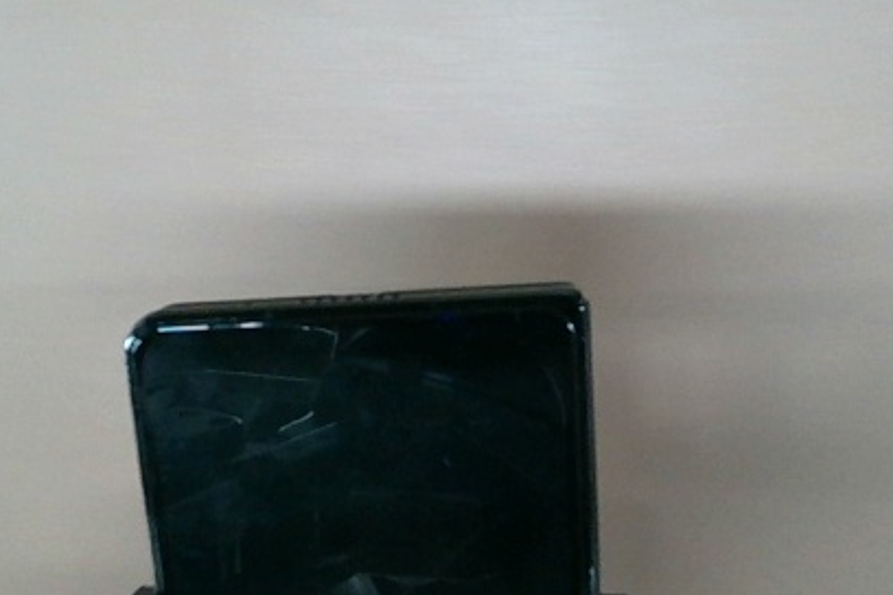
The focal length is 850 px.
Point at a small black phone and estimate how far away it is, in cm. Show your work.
Pixel: (370, 484)
Opposite edges: (155, 565), (595, 548)
Size in the image = √((595 − 155)² + (565 − 548)²) = 440 px
True size ≈ 6.9 cm
Distance = focal length × true size / size in the image = 850 × 6.9 / 440 = 13.3 cm
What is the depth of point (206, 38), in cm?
20.4
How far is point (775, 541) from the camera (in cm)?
21.2
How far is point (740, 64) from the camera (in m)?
0.19
